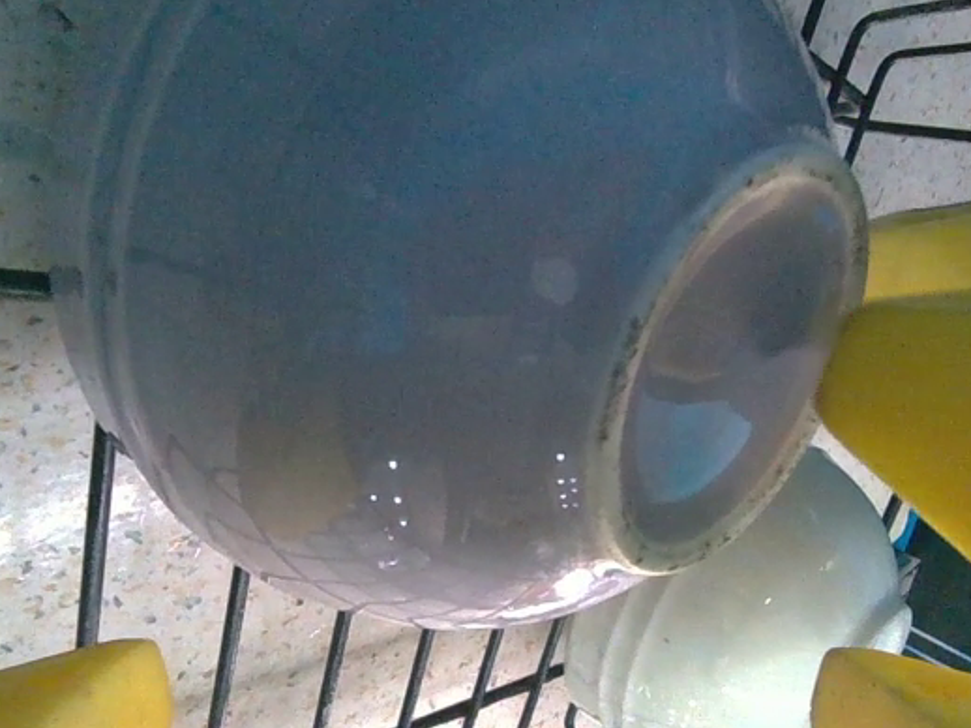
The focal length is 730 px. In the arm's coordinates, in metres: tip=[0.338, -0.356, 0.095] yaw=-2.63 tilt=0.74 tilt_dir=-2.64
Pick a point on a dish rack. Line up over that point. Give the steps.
Dish rack: pixel (859, 117)
Going straight down, the gripper lands at: (221, 448)
Offset right in the picture ≈ 0.240 m
Offset up in the picture ≈ 0.048 m
Picture right, in the arm's axes = (cos(yaw), sin(yaw)) = (cos(-2.63), sin(-2.63)) = (-0.872, -0.490)
Picture up, in the arm's axes = (-sin(yaw), cos(yaw)) = (0.490, -0.872)
Move = offset right * picture right + offset up * picture up = 0.240 * (-0.872, -0.490) + 0.048 * (0.490, -0.872) = (-0.186, -0.159) m
Goal = tip + move = (0.338, -0.356) + (-0.186, -0.159) = (0.152, -0.515) m
Distance to move = sqrt((-0.186)^2 + (-0.159)^2) = 0.245 m
Already lined up (within 0.02 m)? 0.245 >= 0.02, so no
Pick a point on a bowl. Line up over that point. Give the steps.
Bowl: pixel (460, 274)
Going straight down, the gripper lands at: (221, 448)
Offset right in the picture ≈ -0.003 m
Offset up in the picture ≈ 0.054 m
Picture right, in the arm's axes = (cos(yaw), sin(yaw)) = (cos(-2.63), sin(-2.63)) = (-0.872, -0.490)
Picture up, in the arm's axes = (-sin(yaw), cos(yaw)) = (0.490, -0.872)
Move = offset right * picture right + offset up * picture up = -0.003 * (-0.872, -0.490) + 0.054 * (0.490, -0.872) = (0.029, -0.046) m
Goal = tip + move = (0.338, -0.356) + (0.029, -0.046) = (0.367, -0.402) m
Distance to move = sqrt(0.029^2 + (-0.046)^2) = 0.054 m
Already lined up (within 0.02 m)? 0.054 >= 0.02, so no
